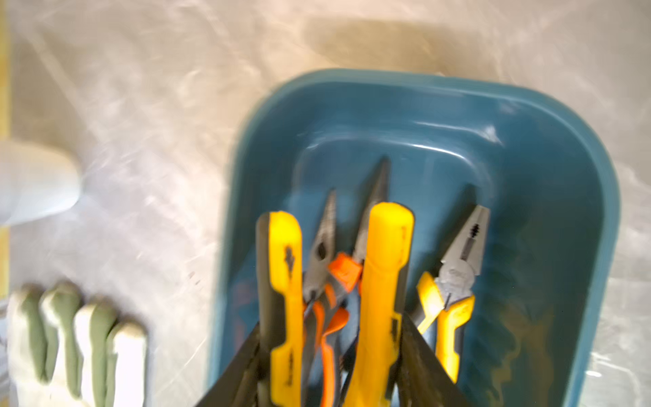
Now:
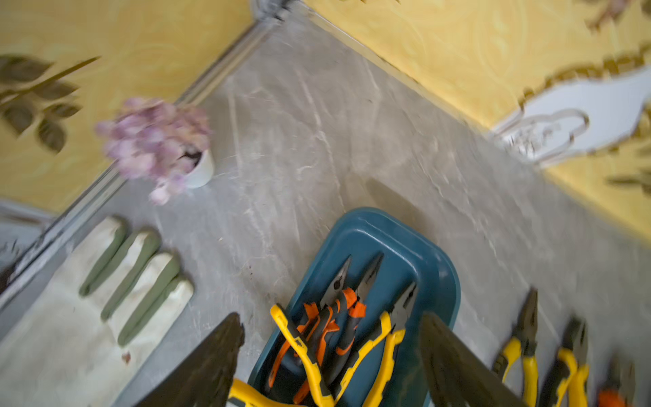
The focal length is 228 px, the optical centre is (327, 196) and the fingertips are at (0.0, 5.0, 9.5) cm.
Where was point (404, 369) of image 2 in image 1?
[487, 361]
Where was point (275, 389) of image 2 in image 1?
out of view
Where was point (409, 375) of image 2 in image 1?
[503, 365]
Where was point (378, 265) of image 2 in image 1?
[387, 183]
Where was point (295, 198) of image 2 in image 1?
[200, 141]
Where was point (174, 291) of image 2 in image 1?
[115, 347]
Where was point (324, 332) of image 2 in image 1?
[322, 340]
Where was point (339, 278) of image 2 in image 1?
[322, 239]
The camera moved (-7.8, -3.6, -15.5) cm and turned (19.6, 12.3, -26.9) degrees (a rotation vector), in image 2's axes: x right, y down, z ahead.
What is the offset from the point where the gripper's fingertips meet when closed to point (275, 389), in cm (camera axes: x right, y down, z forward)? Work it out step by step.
Same point in image 1: out of view, so can't triangulate
Depth ≈ 24.9 cm
Right of the camera ≈ -5.7 cm
Down from the camera ≈ 19.8 cm
Offset = (right, down, depth) - fingertips = (-5.7, 19.8, 24.9) - (0.0, 5.0, 9.5) = (-5.7, 14.8, 15.4) cm
Between the fingers? no
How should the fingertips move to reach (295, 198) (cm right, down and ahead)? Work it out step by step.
Same point in image 1: (200, 141)
Lens distortion: small
Without the rotation = (200, 141) rotated by (-19.6, -12.3, 26.9) degrees = (166, 149)
Disparity in x = 166 - 295 = -129 px
Pixels from centre = 166 - 327 = -161 px
Depth = (focal length * move right - pixels from centre * move ahead) / disparity = (228 * (-7.8) - (-161) * (-15.5)) / (-129) = (-1778.4 - 2495.5) / (-129) = -4273.9 / (-129) = 33.1 cm
Right of the camera = (x - centre x) * depth / focal length = (295 - 327) * 33.1 / 228 = -4.6 cm
Down from the camera = (y - centre y) * depth / focal length = (198 - 196) * 33.1 / 228 = 0.3 cm
Offset = (right, down, depth) - fingertips = (-4.6, 0.3, 33.1) - (0.0, 5.0, 9.5) = (-4.6, -4.7, 23.6) cm
Between the fingers? no
